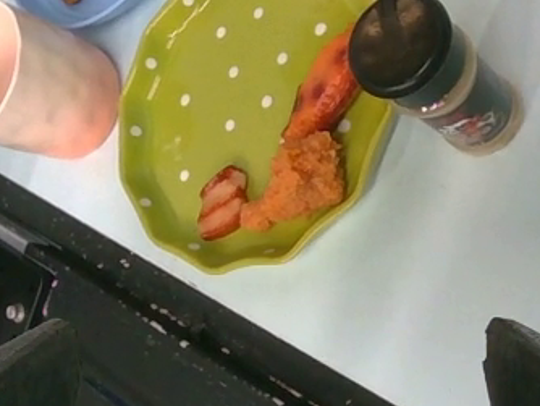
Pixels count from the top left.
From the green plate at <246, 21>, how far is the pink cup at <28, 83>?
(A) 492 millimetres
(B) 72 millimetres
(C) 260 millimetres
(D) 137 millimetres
D
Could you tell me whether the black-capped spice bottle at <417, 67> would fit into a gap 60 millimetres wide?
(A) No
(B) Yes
B
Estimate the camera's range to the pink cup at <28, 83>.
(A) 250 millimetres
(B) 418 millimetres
B
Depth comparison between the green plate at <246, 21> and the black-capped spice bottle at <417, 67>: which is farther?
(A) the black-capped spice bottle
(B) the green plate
B
